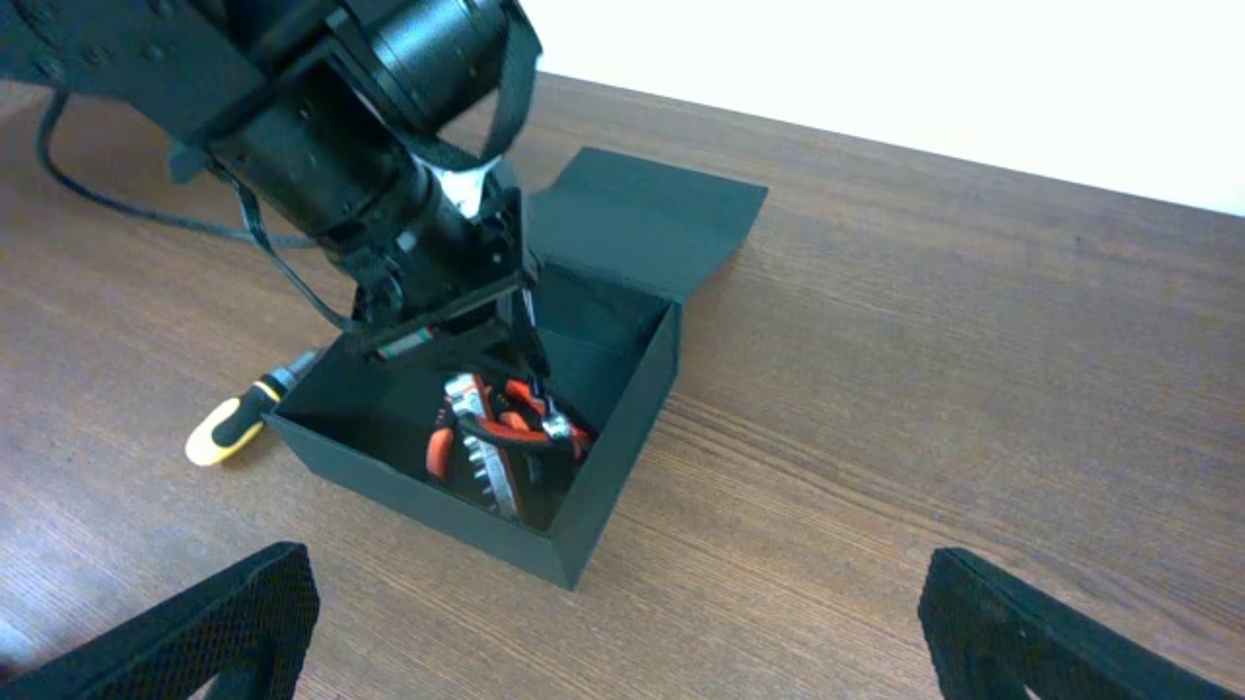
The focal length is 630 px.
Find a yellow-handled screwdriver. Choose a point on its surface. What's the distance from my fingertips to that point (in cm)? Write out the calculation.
Where the fingertips would meet: pixel (615, 579), depth: about 9.5 cm
Yellow-handled screwdriver: pixel (230, 426), depth: about 43.8 cm
Ahead = object depth - fingertip depth = 43.8 - 9.5 = 34.3 cm
Right of the fingertips: about -27.0 cm
Down from the fingertips: about 2.1 cm
Total distance = sqrt(ahead^2 + right^2 + down^2) = sqrt(34.3^2 + (-27.0)^2 + 2.1^2) = 43.7 cm
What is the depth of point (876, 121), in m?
0.65
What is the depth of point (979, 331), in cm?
49.6
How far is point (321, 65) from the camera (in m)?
0.22
